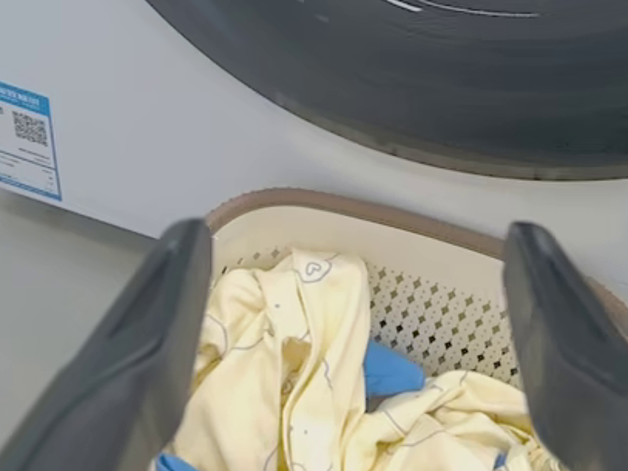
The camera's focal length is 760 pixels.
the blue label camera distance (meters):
0.553
